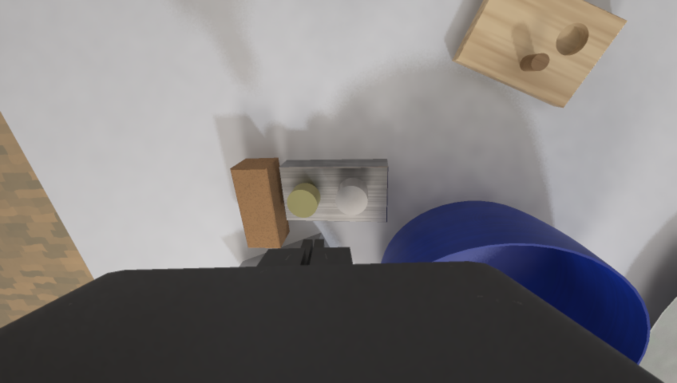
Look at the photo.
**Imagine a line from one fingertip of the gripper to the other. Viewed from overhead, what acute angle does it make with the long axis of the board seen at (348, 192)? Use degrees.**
2

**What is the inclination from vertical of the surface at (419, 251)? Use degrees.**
3

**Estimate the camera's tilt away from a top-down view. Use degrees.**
24

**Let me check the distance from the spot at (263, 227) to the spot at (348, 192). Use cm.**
7

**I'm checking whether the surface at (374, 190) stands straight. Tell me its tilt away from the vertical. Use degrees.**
90

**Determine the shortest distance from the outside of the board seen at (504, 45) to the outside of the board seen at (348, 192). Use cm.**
7

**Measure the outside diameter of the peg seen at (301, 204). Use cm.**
2

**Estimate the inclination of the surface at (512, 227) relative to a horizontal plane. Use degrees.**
87

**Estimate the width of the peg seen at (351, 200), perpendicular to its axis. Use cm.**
2

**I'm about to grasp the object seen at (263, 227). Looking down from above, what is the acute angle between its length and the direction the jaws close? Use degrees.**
87

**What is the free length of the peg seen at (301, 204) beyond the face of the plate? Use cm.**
1

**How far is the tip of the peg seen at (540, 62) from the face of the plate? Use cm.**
1

